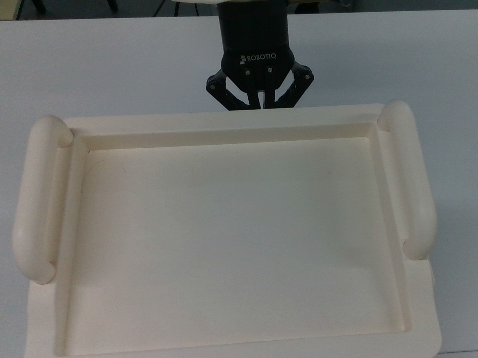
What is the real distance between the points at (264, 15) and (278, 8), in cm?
1.7
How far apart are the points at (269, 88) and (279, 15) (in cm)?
8.3
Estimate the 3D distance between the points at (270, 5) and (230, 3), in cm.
5.9
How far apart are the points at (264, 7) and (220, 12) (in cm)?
5.0
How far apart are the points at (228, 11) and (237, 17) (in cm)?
1.2
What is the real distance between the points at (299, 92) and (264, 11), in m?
0.105
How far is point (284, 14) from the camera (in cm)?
46.5
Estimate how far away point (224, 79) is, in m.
0.511
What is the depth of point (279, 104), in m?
0.532
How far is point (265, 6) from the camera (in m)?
0.445
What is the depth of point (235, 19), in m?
0.452
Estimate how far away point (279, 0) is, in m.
0.462
